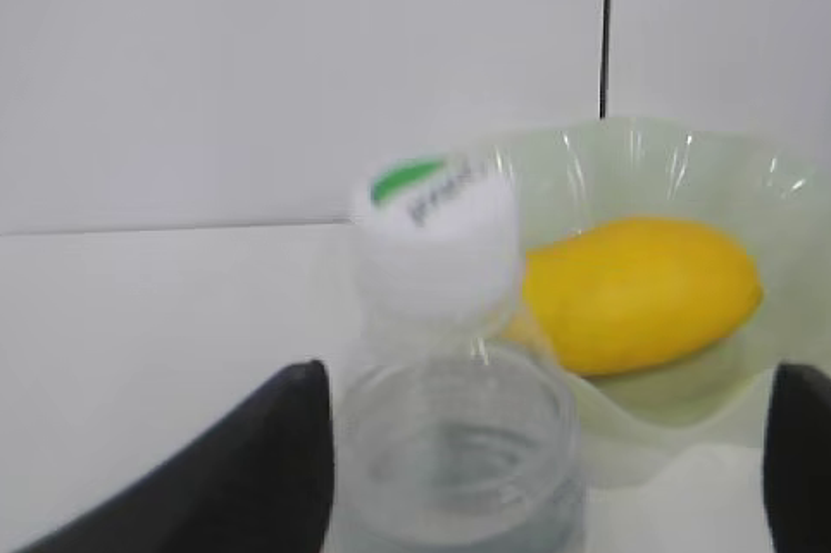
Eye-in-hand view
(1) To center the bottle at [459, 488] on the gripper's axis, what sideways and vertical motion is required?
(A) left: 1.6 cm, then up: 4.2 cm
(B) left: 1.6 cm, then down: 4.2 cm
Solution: (B)
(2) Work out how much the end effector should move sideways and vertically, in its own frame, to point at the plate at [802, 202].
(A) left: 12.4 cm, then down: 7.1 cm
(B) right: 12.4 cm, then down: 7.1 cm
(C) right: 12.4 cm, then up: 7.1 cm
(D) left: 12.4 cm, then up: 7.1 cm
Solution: (B)
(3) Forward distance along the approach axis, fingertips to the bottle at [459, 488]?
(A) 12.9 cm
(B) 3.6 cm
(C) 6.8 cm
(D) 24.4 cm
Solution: (B)
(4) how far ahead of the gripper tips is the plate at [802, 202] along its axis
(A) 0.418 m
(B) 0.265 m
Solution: (B)
